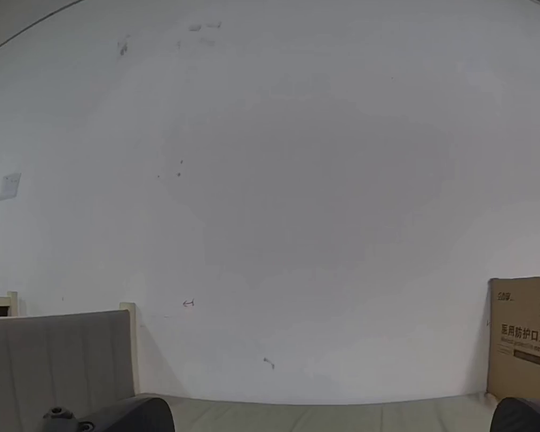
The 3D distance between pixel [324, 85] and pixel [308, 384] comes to 1.30 meters.
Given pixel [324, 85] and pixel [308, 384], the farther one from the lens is pixel [324, 85].
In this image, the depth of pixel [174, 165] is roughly 1.33 meters.
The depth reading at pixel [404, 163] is 1.19 meters.
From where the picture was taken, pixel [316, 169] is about 1.24 meters away.
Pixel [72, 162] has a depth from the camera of 1.45 meters.
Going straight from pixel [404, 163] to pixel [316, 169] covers 0.37 meters.
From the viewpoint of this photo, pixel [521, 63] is 1.23 meters away.
